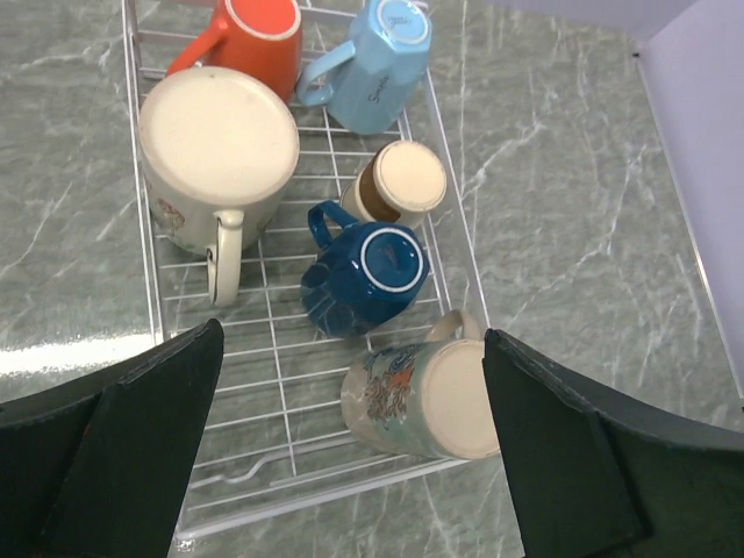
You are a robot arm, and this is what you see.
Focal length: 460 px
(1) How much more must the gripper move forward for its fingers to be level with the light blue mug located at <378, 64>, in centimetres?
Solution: Still 30.5 cm.
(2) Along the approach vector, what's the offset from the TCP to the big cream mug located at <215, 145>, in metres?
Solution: 0.171 m in the pointing direction.
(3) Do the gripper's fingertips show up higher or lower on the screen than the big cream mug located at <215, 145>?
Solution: The gripper's fingertips are lower in the picture.
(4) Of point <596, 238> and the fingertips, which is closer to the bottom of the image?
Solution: The fingertips are nearer the bottom of the image than point <596, 238>.
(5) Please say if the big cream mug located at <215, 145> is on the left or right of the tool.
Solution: The big cream mug located at <215, 145>? left.
